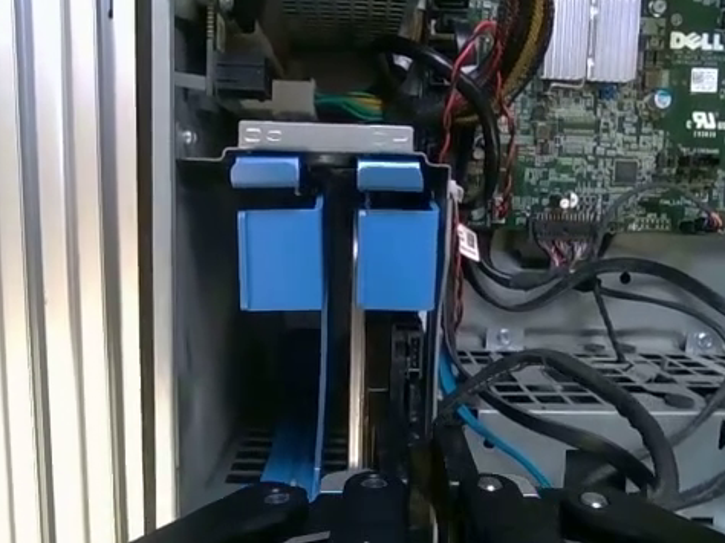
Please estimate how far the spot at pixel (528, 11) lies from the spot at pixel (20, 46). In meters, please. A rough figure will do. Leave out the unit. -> 0.24
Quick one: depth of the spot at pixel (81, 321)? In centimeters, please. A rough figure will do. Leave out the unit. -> 31
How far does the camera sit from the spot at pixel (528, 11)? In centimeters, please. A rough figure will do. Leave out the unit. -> 21
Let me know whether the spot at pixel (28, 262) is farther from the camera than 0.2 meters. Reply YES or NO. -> YES
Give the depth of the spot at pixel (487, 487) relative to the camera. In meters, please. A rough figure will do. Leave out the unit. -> 0.10
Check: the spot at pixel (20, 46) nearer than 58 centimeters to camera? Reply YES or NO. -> YES
